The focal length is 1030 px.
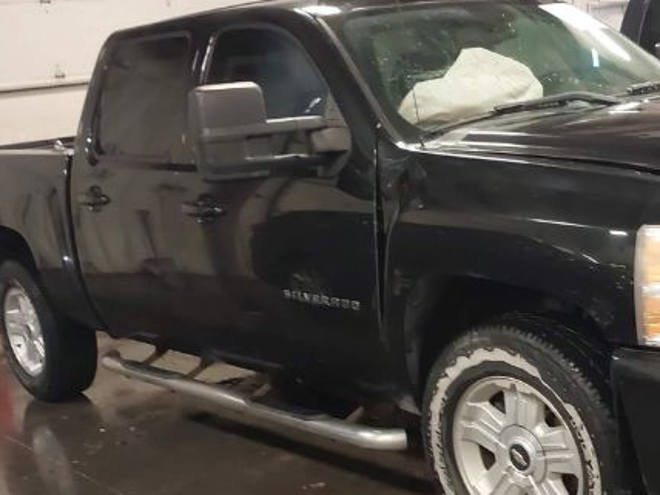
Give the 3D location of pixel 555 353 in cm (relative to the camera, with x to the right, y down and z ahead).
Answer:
(60, 28, 270)

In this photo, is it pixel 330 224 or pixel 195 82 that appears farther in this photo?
pixel 195 82

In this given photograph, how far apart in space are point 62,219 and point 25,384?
1.28 metres

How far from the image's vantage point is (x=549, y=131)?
9.74ft

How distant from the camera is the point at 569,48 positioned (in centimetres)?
387

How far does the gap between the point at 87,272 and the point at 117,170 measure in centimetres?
59

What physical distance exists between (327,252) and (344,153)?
1.11 feet

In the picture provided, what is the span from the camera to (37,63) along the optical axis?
27.5 feet

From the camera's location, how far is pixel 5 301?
18.9ft

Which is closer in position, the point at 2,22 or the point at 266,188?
the point at 266,188

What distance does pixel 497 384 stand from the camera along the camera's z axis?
292 centimetres

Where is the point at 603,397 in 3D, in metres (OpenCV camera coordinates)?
(0.72, 0.39, 2.64)

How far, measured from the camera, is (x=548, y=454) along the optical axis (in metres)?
2.83

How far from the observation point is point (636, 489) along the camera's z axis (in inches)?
105

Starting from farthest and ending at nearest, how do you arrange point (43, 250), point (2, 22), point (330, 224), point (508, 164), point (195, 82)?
point (2, 22)
point (43, 250)
point (195, 82)
point (330, 224)
point (508, 164)

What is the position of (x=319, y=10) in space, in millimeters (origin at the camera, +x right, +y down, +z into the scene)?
(-30, -831, 3678)

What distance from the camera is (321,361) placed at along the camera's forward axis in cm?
365

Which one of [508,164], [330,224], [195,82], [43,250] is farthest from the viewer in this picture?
[43,250]

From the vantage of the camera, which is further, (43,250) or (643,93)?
(43,250)

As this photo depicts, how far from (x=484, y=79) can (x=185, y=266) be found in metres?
1.41

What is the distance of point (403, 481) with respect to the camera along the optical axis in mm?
3924

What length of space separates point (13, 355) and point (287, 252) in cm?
276

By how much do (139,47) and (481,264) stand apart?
2279 millimetres
